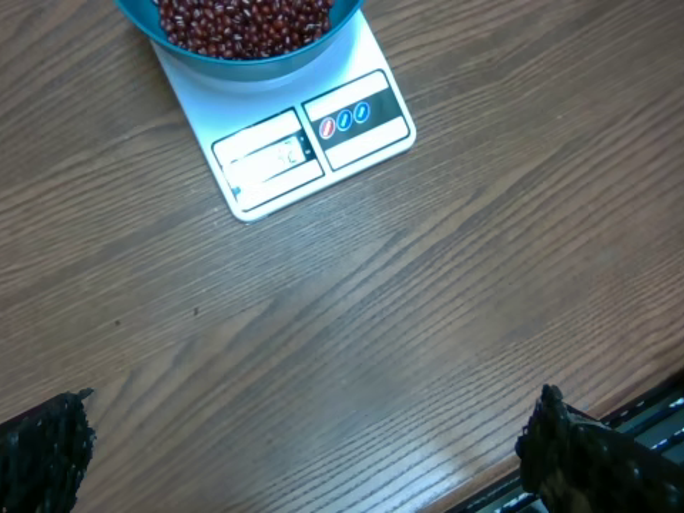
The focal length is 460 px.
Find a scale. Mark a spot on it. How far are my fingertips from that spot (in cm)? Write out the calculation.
Where the fingertips would meet: pixel (311, 421), depth: about 9.5 cm
Scale: pixel (294, 130), depth: about 34.0 cm
Ahead = object depth - fingertip depth = 34.0 - 9.5 = 24.5 cm
Right of the fingertips: about -1.5 cm
Down from the fingertips: about -12.7 cm
Distance = sqrt(ahead^2 + right^2 + down^2) = sqrt(24.5^2 + (-1.5)^2 + (-12.7)^2) = 27.6 cm
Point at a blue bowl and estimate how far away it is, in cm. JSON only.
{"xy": [265, 69], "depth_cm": 28.3}
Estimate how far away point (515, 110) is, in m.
0.373
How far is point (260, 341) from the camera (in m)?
0.347
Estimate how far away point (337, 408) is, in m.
0.347
